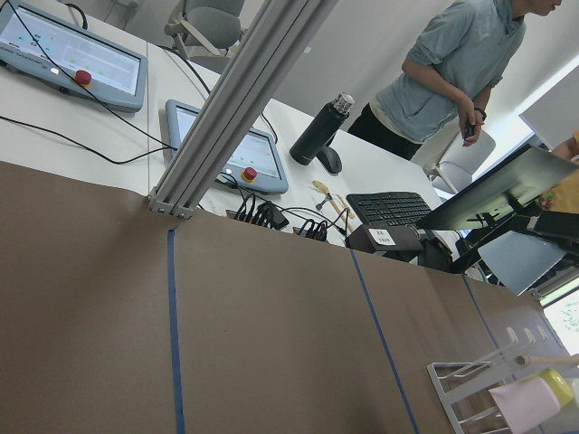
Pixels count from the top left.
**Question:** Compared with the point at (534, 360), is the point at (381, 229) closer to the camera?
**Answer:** No.

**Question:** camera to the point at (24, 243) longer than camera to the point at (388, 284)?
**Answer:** No.

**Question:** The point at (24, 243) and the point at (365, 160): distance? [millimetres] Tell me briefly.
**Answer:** Roughly 1179 mm in a straight line.

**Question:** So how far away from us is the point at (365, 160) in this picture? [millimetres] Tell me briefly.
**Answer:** Around 1491 mm.

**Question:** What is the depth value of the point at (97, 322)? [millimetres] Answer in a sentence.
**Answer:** The point at (97, 322) sits about 482 mm away.

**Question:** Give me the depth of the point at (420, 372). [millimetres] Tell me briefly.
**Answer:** 760 mm.

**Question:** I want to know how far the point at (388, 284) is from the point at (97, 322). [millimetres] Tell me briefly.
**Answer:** Approximately 589 mm.

